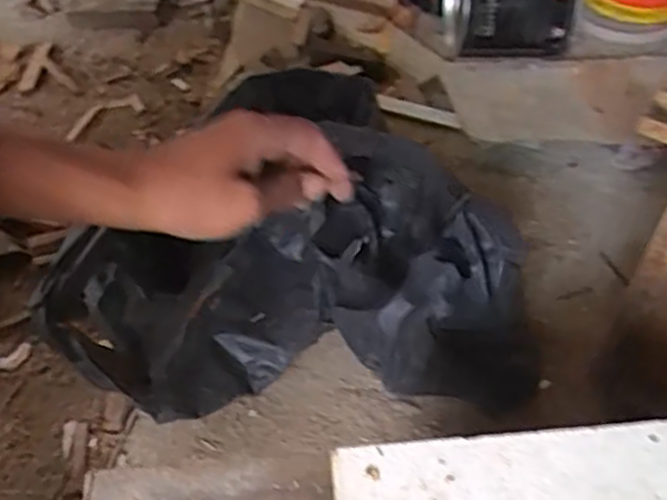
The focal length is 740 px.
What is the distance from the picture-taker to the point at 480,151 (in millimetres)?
772

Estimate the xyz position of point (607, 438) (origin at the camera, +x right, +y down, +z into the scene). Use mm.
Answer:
(115, 79, 301)

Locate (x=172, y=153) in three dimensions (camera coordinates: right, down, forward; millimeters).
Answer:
(-90, -52, 433)

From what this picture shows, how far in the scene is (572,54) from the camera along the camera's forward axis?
90.0 centimetres

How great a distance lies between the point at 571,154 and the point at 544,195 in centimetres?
6.8

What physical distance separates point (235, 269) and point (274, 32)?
0.439 m

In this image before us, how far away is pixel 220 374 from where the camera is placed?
21.73 inches

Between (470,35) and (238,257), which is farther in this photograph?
(470,35)

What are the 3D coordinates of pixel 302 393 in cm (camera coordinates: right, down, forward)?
(-2.4, 11.5, 58.4)

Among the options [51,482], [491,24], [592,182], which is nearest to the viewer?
[51,482]

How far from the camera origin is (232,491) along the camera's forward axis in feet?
0.939

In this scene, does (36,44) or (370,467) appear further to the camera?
(36,44)

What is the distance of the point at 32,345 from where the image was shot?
65.1cm

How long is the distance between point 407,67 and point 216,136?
45.6 centimetres

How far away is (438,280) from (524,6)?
483 mm

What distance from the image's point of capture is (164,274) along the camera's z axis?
1.976ft

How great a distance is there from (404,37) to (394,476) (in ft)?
2.351

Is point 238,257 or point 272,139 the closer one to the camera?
point 272,139

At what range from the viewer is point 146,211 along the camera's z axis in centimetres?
43.2

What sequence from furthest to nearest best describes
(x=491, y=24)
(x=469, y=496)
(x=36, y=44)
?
(x=36, y=44) > (x=491, y=24) > (x=469, y=496)

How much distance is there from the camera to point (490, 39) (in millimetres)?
855

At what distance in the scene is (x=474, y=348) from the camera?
1.526 ft

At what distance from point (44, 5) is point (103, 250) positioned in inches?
22.12
